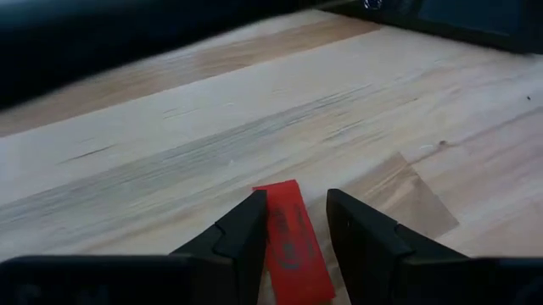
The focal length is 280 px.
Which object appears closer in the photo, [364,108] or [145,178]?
[145,178]

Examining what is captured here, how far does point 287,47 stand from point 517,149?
137 mm

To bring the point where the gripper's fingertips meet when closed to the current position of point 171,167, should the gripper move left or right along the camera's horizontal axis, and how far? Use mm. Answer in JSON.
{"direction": "left", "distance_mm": 58}

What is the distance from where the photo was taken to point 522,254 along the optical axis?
4.18 inches

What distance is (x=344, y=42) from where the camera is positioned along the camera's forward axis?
0.18 m

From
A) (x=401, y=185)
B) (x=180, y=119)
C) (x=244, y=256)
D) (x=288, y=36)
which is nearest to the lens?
(x=244, y=256)

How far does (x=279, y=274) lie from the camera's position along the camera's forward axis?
9.9 centimetres

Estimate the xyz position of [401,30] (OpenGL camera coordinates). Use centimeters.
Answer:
(8.9, 8.7, -18.9)

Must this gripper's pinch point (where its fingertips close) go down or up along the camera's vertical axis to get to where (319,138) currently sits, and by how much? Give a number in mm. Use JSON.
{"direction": "up", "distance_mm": 27}

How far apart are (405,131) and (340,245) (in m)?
0.08

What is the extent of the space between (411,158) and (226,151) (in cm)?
8.9

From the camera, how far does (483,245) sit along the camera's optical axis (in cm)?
10.8

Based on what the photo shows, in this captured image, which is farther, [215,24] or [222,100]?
[215,24]

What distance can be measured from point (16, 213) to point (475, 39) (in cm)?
26.9

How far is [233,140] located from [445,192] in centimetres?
10.0

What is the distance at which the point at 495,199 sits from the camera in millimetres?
119

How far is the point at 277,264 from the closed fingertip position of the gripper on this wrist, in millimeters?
24

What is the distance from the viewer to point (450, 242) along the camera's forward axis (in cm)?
10.9

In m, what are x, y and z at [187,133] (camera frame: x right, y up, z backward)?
(-0.044, 0.011, -0.141)

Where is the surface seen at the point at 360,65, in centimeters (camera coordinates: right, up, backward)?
(5.3, 5.5, -16.8)

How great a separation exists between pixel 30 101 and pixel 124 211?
0.10 m

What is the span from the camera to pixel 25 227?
0.373ft

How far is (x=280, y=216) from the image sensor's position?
11.0cm

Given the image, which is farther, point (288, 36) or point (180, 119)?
point (288, 36)

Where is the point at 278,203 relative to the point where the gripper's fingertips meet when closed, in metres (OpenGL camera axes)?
(-0.008, -0.001, -0.004)

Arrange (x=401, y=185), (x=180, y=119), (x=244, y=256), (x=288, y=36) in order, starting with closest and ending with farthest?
(x=244, y=256) → (x=401, y=185) → (x=180, y=119) → (x=288, y=36)

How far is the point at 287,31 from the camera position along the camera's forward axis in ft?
0.62
